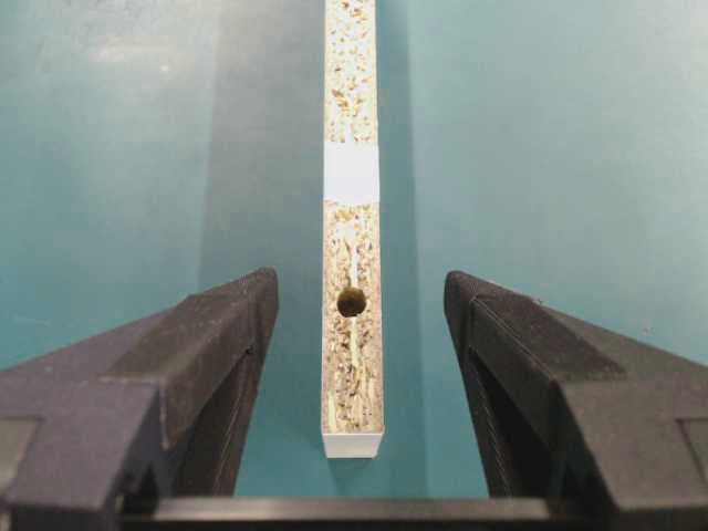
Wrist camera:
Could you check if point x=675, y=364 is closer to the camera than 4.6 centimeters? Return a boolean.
False

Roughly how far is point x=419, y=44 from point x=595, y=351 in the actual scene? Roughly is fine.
Around 19 centimeters.

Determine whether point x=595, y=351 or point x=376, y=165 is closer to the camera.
Point x=595, y=351.

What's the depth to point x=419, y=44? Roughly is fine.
Around 26 centimeters.

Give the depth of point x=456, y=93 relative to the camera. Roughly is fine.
Around 25 centimeters.

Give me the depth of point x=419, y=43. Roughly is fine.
Around 26 centimeters.

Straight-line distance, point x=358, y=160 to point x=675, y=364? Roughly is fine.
Around 11 centimeters.

